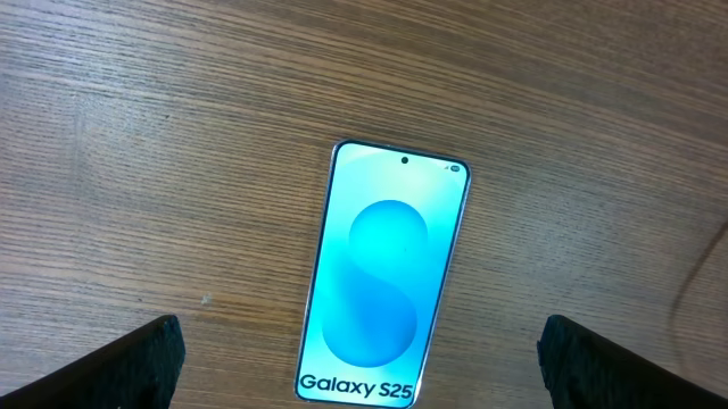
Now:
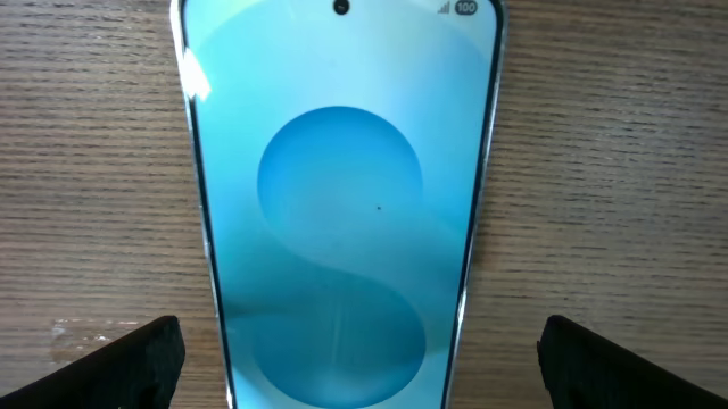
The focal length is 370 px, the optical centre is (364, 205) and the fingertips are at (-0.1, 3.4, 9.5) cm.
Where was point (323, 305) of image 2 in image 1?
[369, 299]
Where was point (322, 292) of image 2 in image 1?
[370, 291]
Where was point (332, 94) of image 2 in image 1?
[394, 195]
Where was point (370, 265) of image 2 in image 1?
[396, 279]
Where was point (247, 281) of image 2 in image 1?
[333, 281]
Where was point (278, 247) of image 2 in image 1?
[353, 264]
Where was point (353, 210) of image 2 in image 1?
[392, 249]
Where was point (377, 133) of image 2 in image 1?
[409, 214]
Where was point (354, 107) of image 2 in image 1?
[402, 202]
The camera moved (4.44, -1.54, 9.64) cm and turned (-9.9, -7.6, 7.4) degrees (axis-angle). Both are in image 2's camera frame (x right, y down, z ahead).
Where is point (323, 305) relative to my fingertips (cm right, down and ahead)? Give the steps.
Same point in image 1: (369, 299)
Lens distortion: small
With the camera's turn undone = (369, 299) rotated by (9.9, 7.6, -7.4) degrees = (425, 229)
Parallax in x = 425 - 323 = 102 px
Pixels from centre = 425 - 364 = 61 px
Depth = (focal length × move right - pixels from centre × move ahead) / parallax = (370 × 4.44 - 61 × 9.64) / 102 = (1642.8 - 588.04) / 102 = 1054.76 / 102 = 10.3 cm
Right of the camera = (x - centre x) × depth / focal length = (323 - 364) × 10.3 / 370 = -1.1 cm
Down from the camera = (y - centre y) × depth / focal length = (305 - 205) × 10.3 / 370 = 2.8 cm
From the fingertips = (right, down, depth) - fingertips = (-1.1, 2.8, 10.3) - (-0.1, 3.4, 9.5) = (-1.0, -0.6, 0.8) cm
Between the fingers? maybe
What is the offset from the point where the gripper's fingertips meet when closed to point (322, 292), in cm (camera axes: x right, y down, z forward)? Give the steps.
Same point in image 1: (370, 291)
Lens distortion: small
With the camera's turn undone = (370, 291) rotated by (9.9, 7.6, -7.4) degrees = (426, 222)
Parallax in x = 426 - 322 = 104 px
Pixels from centre = 426 - 364 = 62 px
Depth = (focal length × move right - pixels from centre × move ahead) / parallax = (370 × 4.44 - 62 × 9.64) / 104 = (1642.8 - 597.68) / 104 = 1045.12 / 104 = 10.0 cm
Right of the camera = (x - centre x) × depth / focal length = (322 - 364) × 10.0 / 370 = -1.1 cm
Down from the camera = (y - centre y) × depth / focal length = (292 - 205) × 10.0 / 370 = 2.4 cm
From the fingertips = (right, down, depth) - fingertips = (-1.1, 2.4, 10.0) - (-0.1, 3.4, 9.5) = (-1.0, -1.0, 0.5) cm
Between the fingers? maybe
